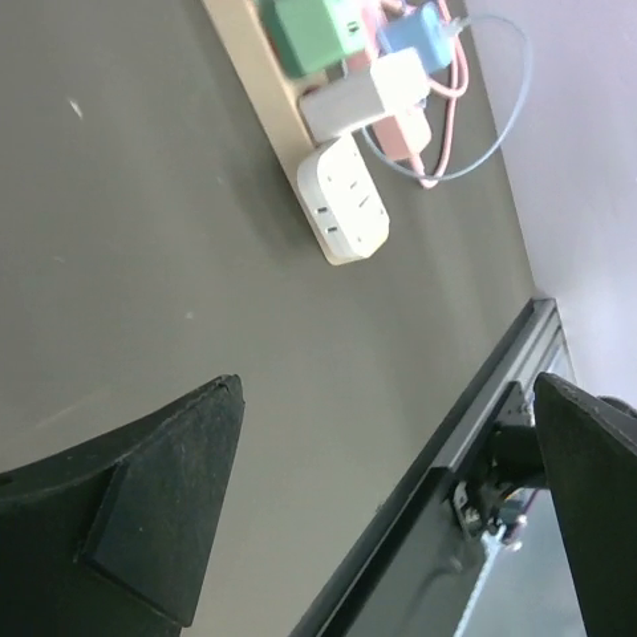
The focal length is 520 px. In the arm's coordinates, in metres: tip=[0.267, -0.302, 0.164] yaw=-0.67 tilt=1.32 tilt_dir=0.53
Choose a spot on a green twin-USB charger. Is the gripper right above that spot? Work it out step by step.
Green twin-USB charger: at (315, 33)
Going straight down, the gripper lands at: (123, 409)
Gap right in the image: about 0.041 m
Gap up in the image: about 0.197 m
Image right, in the arm's axes = (cos(yaw), sin(yaw)) = (cos(-0.67), sin(-0.67)) = (0.784, -0.621)
Image up, in the arm's axes = (-sin(yaw), cos(yaw)) = (0.621, 0.784)
Move = gap right * image right + gap up * image up = 0.041 * (0.784, -0.621) + 0.197 * (0.621, 0.784) = (0.154, 0.129) m
Target = tip + move = (0.267, -0.302) + (0.154, 0.129) = (0.421, -0.173) m
Length of the move = sqrt(0.154^2 + 0.129^2) = 0.201 m
Lined up (within 0.02 m)? 0.201 >= 0.02, so no
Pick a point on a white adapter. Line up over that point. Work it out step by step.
White adapter: at (344, 209)
Going straight down, the gripper lands at: (123, 409)
Gap right in the image: about 0.086 m
Gap up in the image: about 0.117 m
Image right, in the arm's axes = (cos(yaw), sin(yaw)) = (cos(-0.67), sin(-0.67)) = (0.784, -0.621)
Image up, in the arm's axes = (-sin(yaw), cos(yaw)) = (0.621, 0.784)
Move = gap right * image right + gap up * image up = 0.086 * (0.784, -0.621) + 0.117 * (0.621, 0.784) = (0.140, 0.038) m
Target = tip + move = (0.267, -0.302) + (0.140, 0.038) = (0.407, -0.264) m
Length of the move = sqrt(0.140^2 + 0.038^2) = 0.145 m
Lined up to begin with (within 0.02 m)? 0.145 >= 0.02, so no
